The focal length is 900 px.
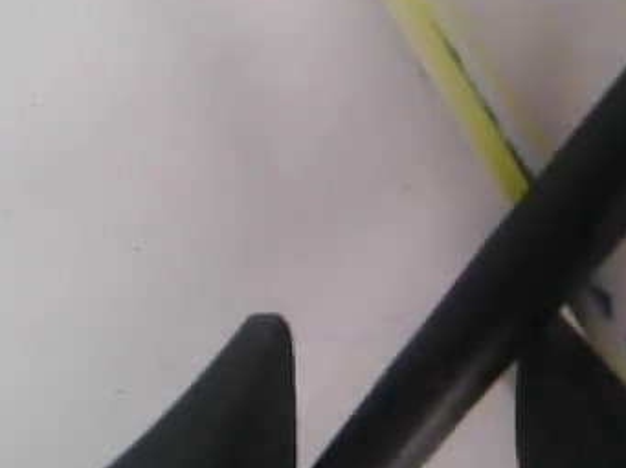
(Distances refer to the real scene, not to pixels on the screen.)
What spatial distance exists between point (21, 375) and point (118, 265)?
43 mm

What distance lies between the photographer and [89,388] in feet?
0.643

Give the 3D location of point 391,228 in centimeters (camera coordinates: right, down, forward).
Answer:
(1.3, -0.1, 14.5)

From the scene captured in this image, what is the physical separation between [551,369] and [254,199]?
7.4cm

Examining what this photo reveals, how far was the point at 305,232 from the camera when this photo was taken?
0.155 metres

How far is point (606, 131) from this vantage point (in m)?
0.101

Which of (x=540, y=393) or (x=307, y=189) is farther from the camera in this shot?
(x=307, y=189)

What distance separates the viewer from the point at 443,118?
0.441 feet

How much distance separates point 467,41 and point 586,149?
0.031 m

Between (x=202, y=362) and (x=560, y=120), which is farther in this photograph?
(x=202, y=362)

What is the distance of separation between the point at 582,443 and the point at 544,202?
0.030 metres

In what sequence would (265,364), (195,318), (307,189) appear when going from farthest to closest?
(195,318), (307,189), (265,364)

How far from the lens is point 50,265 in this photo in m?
0.195

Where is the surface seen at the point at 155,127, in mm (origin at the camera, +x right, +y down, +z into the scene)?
(-29, -20, 170)

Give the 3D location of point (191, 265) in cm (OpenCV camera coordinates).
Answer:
(-2.2, 0.6, 17.2)

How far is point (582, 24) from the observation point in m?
0.118

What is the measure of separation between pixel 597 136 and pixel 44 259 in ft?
0.425

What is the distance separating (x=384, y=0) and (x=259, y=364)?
6.2 centimetres

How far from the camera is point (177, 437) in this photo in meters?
0.090

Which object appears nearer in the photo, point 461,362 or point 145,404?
point 461,362

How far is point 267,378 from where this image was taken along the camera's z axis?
101mm

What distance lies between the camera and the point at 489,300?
11.1cm

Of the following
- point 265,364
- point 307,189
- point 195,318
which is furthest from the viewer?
point 195,318
